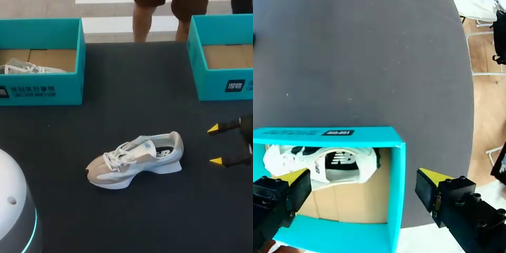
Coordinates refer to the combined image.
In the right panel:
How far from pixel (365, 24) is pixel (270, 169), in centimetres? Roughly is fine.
I'd say 44 centimetres.

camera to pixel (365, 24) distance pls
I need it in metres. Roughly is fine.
The camera is 0.31 metres from pixel (365, 24).

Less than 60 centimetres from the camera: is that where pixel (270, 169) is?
yes

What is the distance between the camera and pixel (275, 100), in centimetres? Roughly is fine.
I'd estimate 32 centimetres.

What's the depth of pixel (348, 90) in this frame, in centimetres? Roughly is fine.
Depth: 33 centimetres.

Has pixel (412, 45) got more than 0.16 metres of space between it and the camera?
yes

